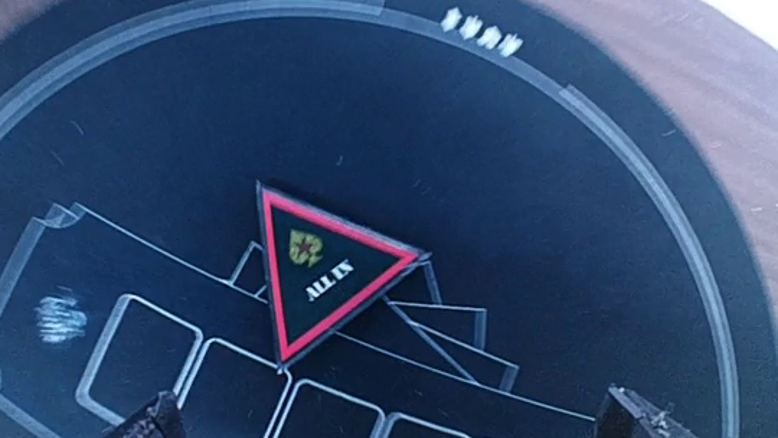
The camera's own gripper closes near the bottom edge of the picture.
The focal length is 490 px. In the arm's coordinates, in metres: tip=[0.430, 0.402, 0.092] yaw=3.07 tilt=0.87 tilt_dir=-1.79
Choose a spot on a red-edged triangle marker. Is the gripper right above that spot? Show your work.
Red-edged triangle marker: at (330, 265)
Where the gripper would land: (359, 413)
Offset right in the picture ≈ -0.011 m
Offset up in the picture ≈ 0.052 m
Picture right, in the arm's axes = (cos(yaw), sin(yaw)) = (cos(3.07), sin(3.07)) = (-0.997, 0.072)
Picture up, in the arm's axes = (-sin(yaw), cos(yaw)) = (-0.072, -0.997)
Move = offset right × picture right + offset up × picture up = -0.011 × (-0.997, 0.072) + 0.052 × (-0.072, -0.997) = (0.007, -0.053) m
New position = tip + move = (0.430, 0.402) + (0.007, -0.053) = (0.437, 0.349) m
Distance to move = √(0.007² + (-0.053)²) = 0.053 m
Lined up (within 0.02 m)? 0.053 ≥ 0.02, so no
